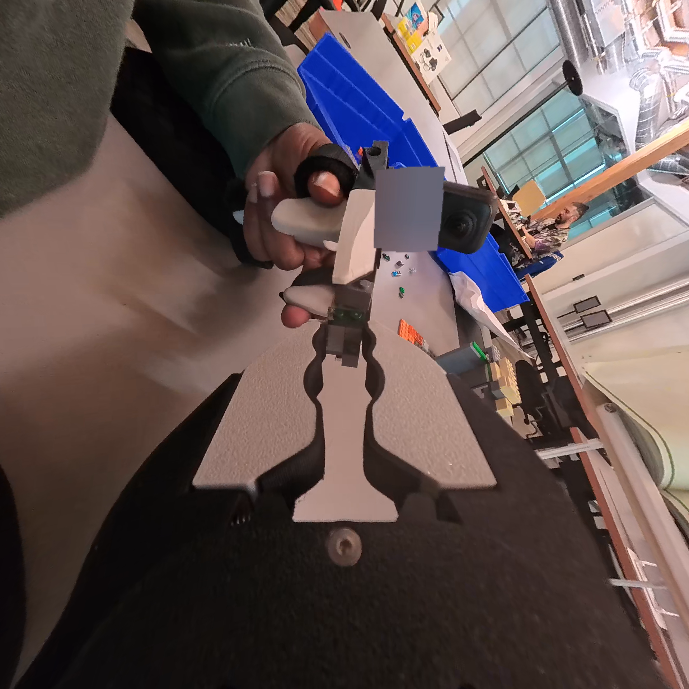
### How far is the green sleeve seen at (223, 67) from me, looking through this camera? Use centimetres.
21.4 cm.

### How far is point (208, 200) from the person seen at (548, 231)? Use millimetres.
4428 mm.

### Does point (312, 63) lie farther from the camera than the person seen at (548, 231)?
No.

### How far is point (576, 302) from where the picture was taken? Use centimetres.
454.7 cm.

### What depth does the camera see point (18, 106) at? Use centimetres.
13.4 cm.

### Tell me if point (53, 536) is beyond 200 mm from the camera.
No.

